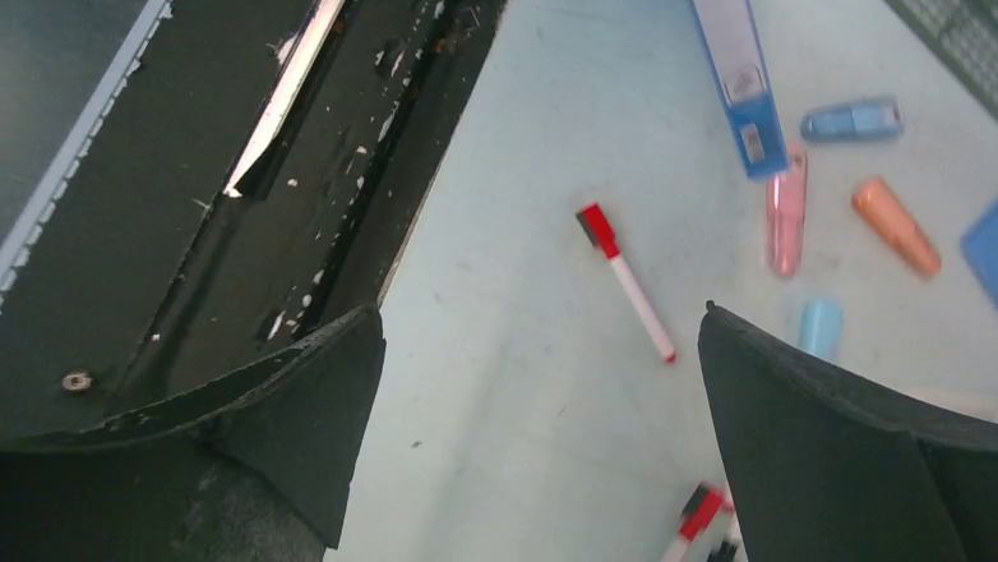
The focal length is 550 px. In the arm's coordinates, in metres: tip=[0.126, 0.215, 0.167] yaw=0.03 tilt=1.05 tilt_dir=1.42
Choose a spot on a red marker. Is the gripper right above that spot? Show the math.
Red marker: at (591, 216)
Spot straight below the gripper: (457, 323)
Error right in the image ≈ 0.074 m
Error up in the image ≈ 0.061 m
Image right, in the arm's axes = (cos(yaw), sin(yaw)) = (cos(0.03), sin(0.03)) = (1.000, 0.030)
Image up, in the arm's axes = (-sin(yaw), cos(yaw)) = (-0.030, 1.000)
Move = error right · image right + error up · image up = 0.074 · (1.000, 0.030) + 0.061 · (-0.030, 1.000) = (0.072, 0.063) m
New position = tip + move = (0.126, 0.215) + (0.072, 0.063) = (0.198, 0.278) m
Distance to move = √(0.072² + 0.063²) = 0.096 m
Lined up (within 0.02 m)? 0.096 ≥ 0.02, so no
